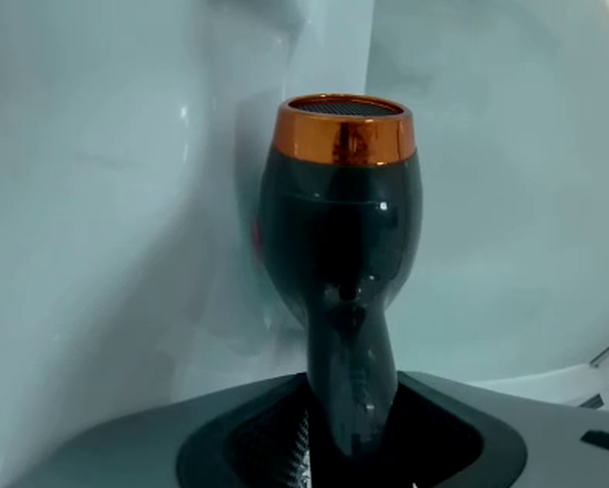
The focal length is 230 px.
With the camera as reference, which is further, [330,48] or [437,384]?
[330,48]

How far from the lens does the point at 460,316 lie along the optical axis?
1.731 feet

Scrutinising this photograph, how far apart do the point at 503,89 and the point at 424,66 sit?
0.419ft

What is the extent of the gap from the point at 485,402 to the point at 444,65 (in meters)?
0.369

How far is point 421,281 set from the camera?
47.0 centimetres

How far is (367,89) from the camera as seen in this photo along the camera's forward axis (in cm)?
27.6

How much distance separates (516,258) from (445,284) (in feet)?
0.589

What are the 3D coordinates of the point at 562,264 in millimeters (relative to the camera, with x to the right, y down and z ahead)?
(647, 40, 368)

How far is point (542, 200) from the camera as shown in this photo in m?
0.301

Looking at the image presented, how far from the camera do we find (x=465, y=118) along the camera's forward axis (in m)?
0.267

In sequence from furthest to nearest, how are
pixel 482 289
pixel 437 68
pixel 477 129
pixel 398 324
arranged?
pixel 398 324 > pixel 482 289 > pixel 477 129 > pixel 437 68

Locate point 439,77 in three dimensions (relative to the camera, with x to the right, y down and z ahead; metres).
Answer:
(0.171, -0.232, 0.245)

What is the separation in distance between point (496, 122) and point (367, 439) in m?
0.417

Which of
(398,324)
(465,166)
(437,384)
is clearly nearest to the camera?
(437,384)

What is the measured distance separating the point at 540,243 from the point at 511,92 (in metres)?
0.342

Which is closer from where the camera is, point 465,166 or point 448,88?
point 448,88

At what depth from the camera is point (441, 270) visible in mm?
442

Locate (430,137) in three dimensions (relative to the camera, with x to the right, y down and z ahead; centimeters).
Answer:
(18.0, -16.3, 29.6)

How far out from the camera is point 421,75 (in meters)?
0.250

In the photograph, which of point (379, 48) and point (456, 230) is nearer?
point (379, 48)

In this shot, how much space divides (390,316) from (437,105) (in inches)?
19.25

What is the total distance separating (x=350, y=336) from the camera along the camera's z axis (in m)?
0.087

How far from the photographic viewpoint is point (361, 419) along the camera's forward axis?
68 millimetres
